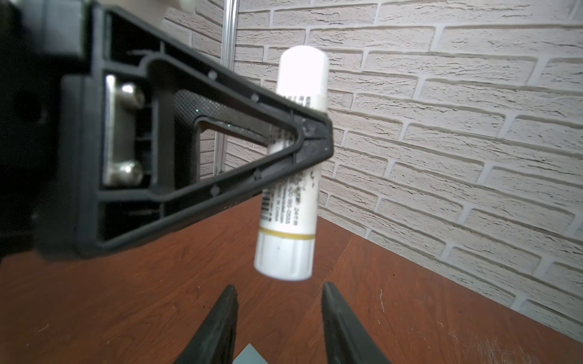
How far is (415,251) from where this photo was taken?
0.524 metres

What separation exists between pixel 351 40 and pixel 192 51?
23.08 inches

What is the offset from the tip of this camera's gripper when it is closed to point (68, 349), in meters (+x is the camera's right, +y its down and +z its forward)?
(-0.240, 0.135, 0.139)

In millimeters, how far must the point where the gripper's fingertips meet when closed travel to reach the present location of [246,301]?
274

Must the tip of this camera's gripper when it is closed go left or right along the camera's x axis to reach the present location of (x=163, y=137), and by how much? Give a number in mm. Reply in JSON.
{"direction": "left", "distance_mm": 37}

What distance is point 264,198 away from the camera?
8.5 centimetres

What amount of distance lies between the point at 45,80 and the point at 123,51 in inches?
0.77

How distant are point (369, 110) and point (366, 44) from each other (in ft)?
0.491

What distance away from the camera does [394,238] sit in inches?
21.53

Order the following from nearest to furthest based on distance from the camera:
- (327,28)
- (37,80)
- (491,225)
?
(37,80) → (491,225) → (327,28)

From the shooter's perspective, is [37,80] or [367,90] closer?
[37,80]

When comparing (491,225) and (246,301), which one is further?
(491,225)

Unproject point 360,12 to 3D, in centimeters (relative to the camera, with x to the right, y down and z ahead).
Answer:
(20.0, -38.0, 50.2)

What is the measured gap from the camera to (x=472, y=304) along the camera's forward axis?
0.409 m

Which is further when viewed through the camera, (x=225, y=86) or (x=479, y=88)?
(x=479, y=88)

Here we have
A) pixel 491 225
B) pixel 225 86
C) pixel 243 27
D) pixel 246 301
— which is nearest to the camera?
pixel 225 86

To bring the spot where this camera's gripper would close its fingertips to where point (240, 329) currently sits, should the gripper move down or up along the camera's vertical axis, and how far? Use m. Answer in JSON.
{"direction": "down", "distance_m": 0.150}

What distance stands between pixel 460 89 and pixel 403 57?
13.6 centimetres

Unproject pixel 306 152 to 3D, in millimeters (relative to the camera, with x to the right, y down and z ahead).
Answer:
(10, -9, 77)

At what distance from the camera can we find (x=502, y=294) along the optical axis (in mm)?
444

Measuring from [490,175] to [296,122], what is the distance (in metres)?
0.559

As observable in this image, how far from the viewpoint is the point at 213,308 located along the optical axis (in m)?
0.077

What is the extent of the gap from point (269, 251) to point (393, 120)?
1.774 feet

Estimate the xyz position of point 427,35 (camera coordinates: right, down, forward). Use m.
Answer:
(0.321, -0.289, 0.442)

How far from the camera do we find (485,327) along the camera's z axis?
0.365 m

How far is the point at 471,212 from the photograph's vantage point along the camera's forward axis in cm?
45.4

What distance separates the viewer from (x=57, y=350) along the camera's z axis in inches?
9.10
